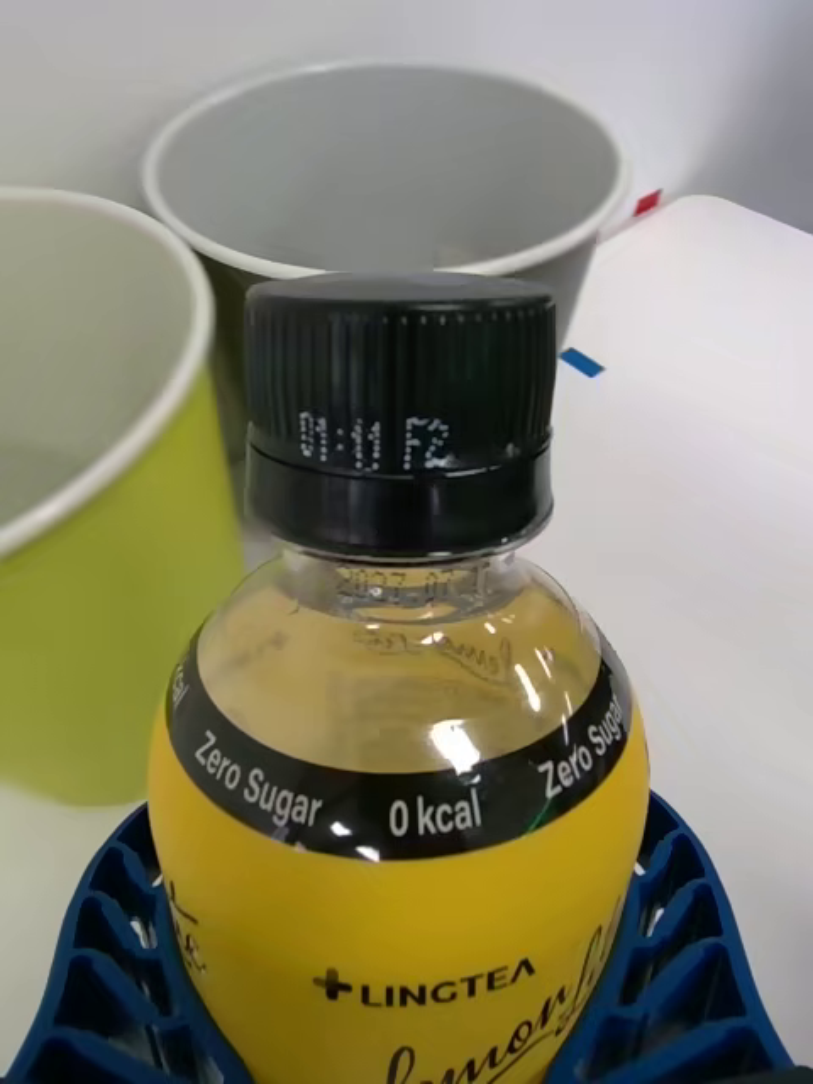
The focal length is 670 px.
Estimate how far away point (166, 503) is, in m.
0.217
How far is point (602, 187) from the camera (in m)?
0.297
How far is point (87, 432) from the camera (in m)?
0.332
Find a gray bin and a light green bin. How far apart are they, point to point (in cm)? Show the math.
Gray bin: at (390, 170), depth ≈ 37.3 cm
Light green bin: at (102, 644), depth ≈ 22.6 cm
Gap across the image ≈ 26.3 cm
Depth gap = 37.3 - 22.6 = 14.7 cm
Straight-line distance = √(gap across the image² + depth gap²) = √(26.3² + 14.7²) = 30.1 cm
